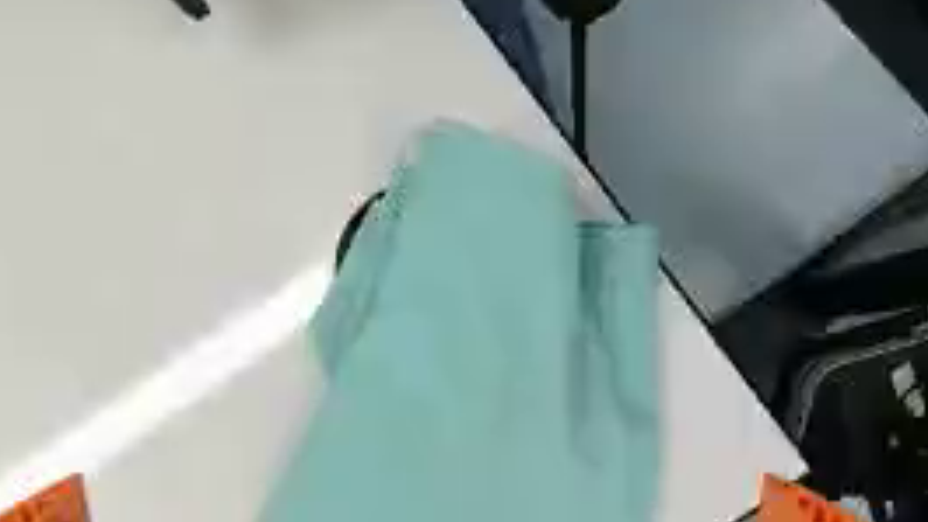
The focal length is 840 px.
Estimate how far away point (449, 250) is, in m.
0.38
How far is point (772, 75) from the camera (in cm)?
117.2
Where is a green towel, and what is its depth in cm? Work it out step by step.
Location: (467, 488)
Edge pixels: (330, 385), (655, 471)
Apparent size = sqrt((655 - 330)^2 + (471 - 385)^2) = 336 px
Real size ≈ 16.0 cm
Distance = focal length * real size / apparent size = 840 * 16.0 / 336 = 40.0 cm
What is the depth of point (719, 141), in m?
1.17
